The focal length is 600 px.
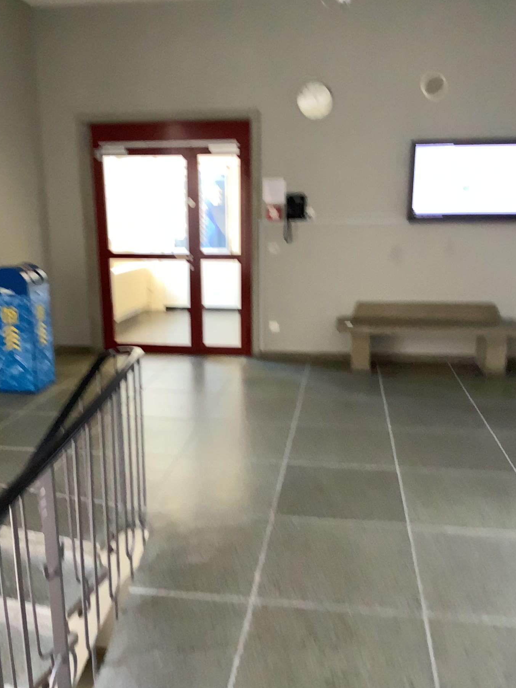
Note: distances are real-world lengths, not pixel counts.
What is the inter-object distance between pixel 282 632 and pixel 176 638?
39 centimetres

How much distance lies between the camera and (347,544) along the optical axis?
2.85 m

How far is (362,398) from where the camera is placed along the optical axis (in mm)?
4825

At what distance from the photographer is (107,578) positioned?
8.32 ft

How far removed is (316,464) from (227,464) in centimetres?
54

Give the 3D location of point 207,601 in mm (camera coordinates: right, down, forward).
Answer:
(-203, 1041, 2440)

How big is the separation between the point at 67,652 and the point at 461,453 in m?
2.76

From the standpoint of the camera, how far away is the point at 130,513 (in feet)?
8.83

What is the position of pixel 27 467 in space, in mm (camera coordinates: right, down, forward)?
(-675, 363, 1770)

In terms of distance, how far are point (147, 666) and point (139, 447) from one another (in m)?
0.98

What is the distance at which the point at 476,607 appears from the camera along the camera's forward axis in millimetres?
2411

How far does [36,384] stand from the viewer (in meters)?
4.82

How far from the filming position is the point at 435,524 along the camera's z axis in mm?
3034

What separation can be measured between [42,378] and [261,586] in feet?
9.89

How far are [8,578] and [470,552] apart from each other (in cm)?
201

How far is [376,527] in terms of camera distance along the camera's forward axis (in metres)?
3.01

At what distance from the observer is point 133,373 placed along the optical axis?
9.44 feet

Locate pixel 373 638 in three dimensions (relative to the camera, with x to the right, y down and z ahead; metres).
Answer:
(0.43, 1.09, 2.23)
